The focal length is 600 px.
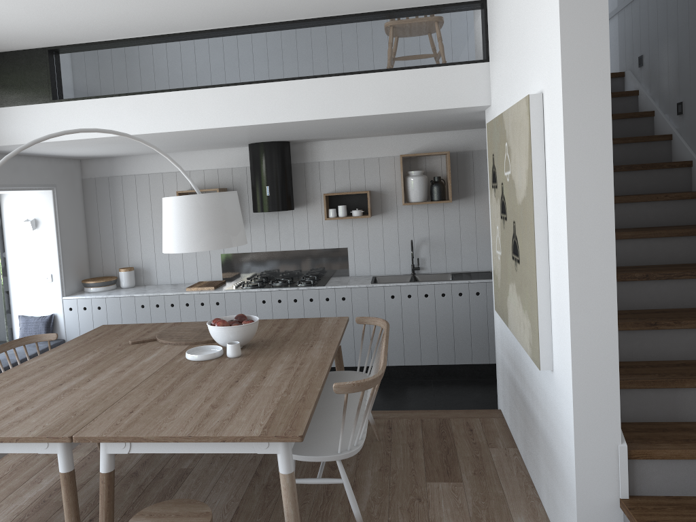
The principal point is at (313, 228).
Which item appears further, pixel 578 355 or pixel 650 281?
pixel 650 281

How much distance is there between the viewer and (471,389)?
17.0 feet

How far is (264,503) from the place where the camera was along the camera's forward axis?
3.23 meters

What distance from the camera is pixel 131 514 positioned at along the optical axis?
3.21 meters

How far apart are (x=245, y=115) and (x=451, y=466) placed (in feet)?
8.75

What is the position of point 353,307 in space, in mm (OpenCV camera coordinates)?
(380, 736, 5611)

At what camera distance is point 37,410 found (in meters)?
2.73

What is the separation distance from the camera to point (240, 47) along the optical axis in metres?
4.32

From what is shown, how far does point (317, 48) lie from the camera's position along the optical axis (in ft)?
13.9

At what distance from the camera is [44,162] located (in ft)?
19.2

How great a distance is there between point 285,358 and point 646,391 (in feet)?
5.73

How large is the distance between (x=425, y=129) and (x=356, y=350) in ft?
7.08

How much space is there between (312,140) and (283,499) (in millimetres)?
4108

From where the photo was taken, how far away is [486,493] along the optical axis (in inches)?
126

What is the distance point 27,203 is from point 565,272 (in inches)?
209

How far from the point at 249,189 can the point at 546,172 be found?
4025 mm

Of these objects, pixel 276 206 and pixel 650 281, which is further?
pixel 276 206

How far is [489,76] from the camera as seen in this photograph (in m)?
4.01

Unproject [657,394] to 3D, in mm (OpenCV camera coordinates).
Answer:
(1495, 719, 2605)

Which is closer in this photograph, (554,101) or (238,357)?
(554,101)

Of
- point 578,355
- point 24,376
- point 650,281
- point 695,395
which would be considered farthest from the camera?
point 24,376

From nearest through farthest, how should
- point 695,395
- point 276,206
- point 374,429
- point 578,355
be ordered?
point 578,355 < point 695,395 < point 374,429 < point 276,206

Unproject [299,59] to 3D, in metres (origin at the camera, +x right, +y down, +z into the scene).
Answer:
(-0.10, -1.20, 4.26)
